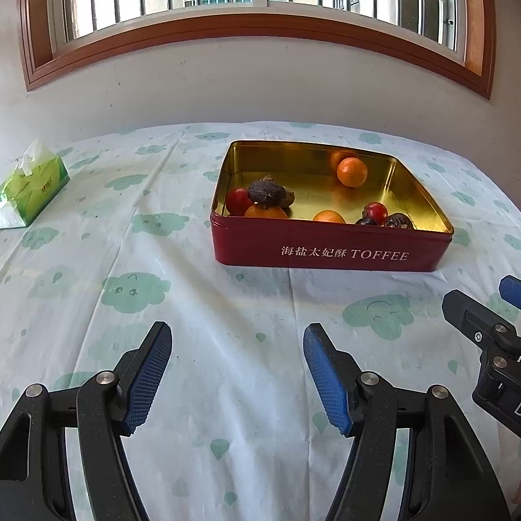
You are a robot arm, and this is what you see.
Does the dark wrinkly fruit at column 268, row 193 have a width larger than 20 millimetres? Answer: yes
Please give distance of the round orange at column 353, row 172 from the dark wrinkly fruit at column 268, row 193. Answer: 159 millimetres
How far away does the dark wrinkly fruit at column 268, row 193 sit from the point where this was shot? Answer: 216 millimetres
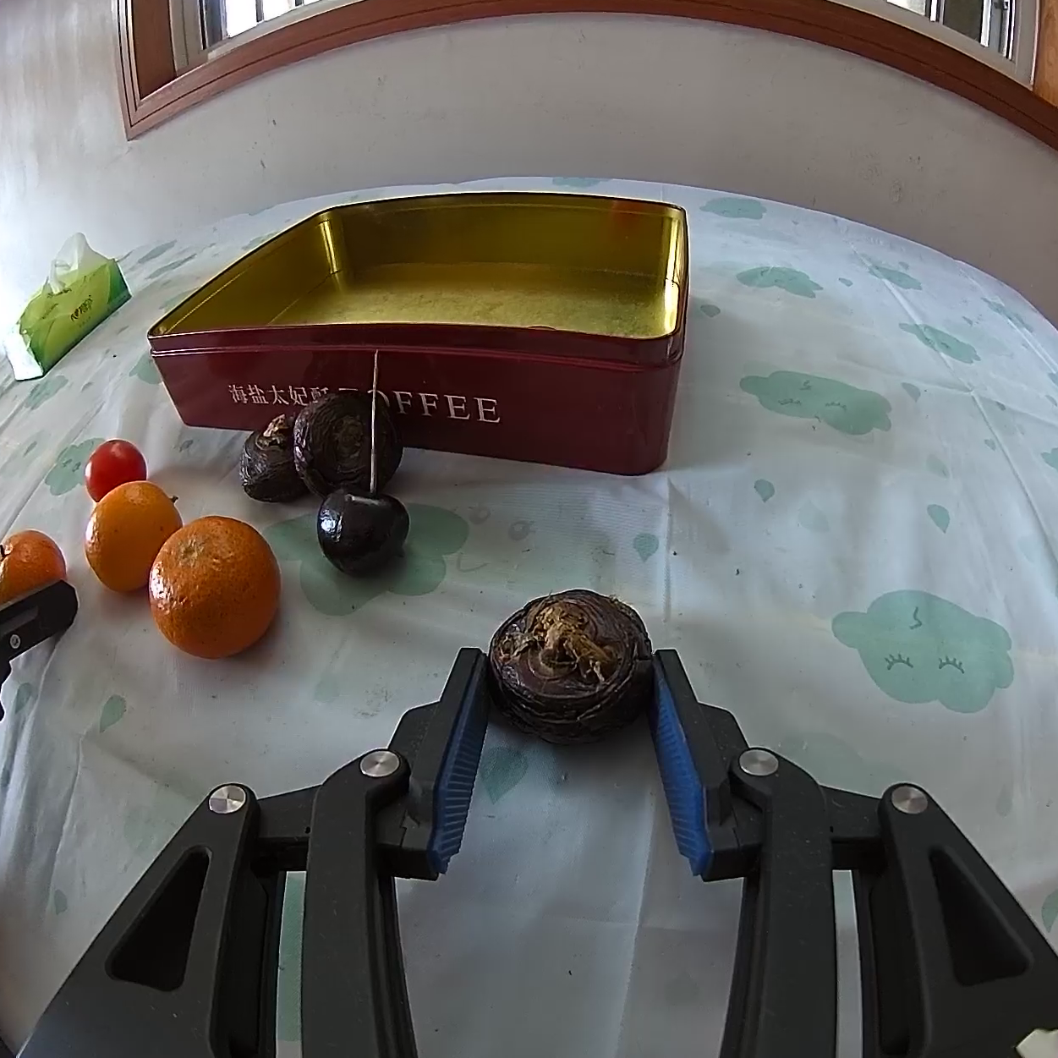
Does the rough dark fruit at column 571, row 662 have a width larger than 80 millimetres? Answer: no
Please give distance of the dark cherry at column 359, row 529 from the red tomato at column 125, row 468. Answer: 131 millimetres
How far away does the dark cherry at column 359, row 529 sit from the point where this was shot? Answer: 137 millimetres
